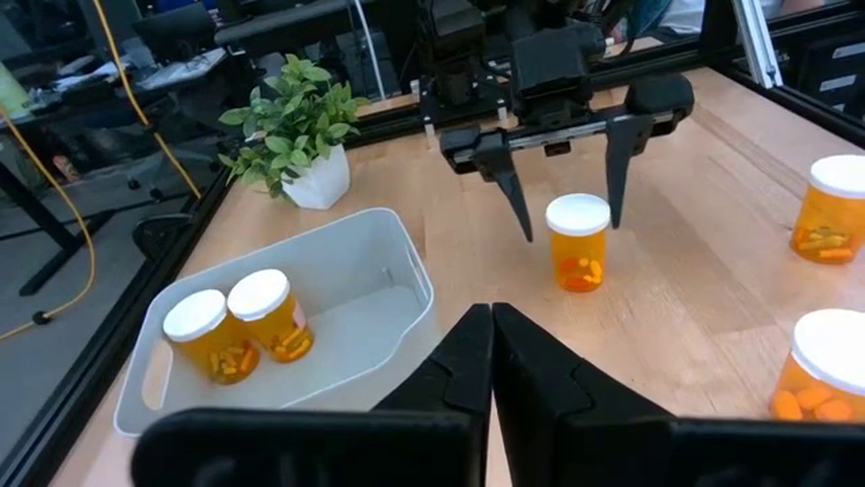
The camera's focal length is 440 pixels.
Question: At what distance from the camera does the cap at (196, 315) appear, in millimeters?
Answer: 320

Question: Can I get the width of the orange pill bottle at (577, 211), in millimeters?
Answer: 37

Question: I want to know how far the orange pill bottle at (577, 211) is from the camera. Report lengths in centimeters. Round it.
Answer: 32

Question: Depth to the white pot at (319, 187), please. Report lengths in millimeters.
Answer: 496

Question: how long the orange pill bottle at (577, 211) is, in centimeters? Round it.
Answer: 8

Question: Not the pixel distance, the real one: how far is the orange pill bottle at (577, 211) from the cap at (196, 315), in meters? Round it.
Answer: 0.29

